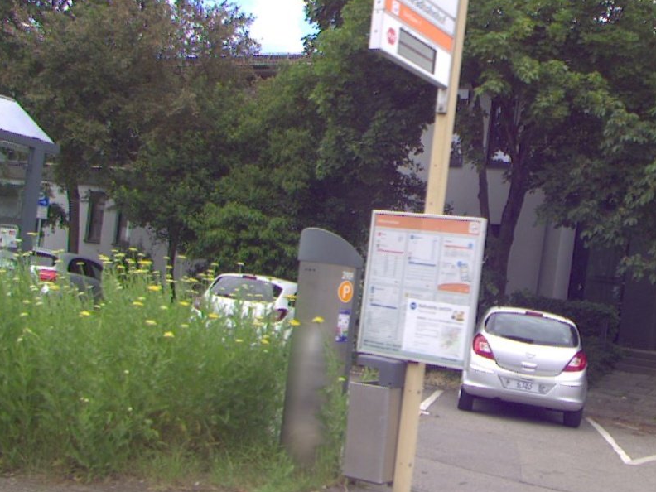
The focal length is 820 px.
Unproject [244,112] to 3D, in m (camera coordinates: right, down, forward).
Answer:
(-1.86, -2.99, 20.16)

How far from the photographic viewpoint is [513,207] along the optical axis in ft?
58.5

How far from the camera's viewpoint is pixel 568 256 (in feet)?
69.6

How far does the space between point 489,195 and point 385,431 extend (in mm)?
17910

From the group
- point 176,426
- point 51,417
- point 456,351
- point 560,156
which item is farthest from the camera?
point 560,156

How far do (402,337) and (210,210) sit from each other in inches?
566

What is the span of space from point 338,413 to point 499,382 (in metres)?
5.20

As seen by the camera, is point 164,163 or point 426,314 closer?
point 426,314

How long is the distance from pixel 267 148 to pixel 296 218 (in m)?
1.77

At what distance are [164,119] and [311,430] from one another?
1725 cm

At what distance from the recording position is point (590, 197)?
1382cm

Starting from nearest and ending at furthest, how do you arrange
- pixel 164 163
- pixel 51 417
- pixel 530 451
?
pixel 51 417, pixel 530 451, pixel 164 163

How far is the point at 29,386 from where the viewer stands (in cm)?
546

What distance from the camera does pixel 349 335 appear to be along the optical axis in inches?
231

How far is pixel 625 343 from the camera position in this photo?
19.3 meters

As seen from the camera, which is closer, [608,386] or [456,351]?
[456,351]

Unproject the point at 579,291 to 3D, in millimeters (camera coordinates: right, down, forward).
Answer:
(6744, 1157, 21211)

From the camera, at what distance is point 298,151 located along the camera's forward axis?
59.9 ft

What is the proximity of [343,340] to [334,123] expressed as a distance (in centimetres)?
1047

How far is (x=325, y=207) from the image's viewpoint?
19.1 meters

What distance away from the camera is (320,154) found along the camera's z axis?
18.3 meters

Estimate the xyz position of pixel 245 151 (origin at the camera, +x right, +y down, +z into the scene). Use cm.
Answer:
(-184, -212, 2013)

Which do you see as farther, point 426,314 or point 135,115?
point 135,115
